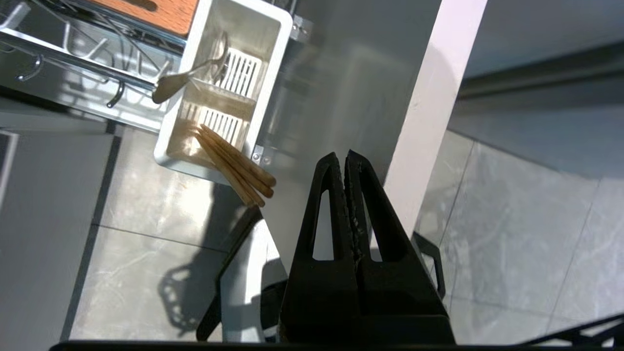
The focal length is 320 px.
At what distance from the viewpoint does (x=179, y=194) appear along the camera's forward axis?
2.650 ft

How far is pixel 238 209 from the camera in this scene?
2.787 feet

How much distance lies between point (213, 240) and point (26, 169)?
18.31 inches

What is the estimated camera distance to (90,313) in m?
0.78

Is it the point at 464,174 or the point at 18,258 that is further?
the point at 464,174

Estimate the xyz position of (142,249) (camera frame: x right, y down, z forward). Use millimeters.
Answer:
(-430, 173, 799)

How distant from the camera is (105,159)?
73.0 centimetres

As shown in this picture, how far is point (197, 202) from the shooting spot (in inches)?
32.31

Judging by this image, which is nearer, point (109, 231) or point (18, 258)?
point (18, 258)

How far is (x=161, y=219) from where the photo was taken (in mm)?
804

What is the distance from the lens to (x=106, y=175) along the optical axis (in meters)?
0.75

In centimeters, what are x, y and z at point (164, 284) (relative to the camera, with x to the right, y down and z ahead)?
(-38.0, 26.8, 81.5)

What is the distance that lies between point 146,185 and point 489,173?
987mm

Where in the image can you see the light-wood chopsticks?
(236, 166)

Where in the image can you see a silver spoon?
(183, 80)

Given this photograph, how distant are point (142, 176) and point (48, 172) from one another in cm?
29.8

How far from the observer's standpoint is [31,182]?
1.468ft

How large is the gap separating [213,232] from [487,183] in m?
0.84

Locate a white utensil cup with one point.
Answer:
(222,92)
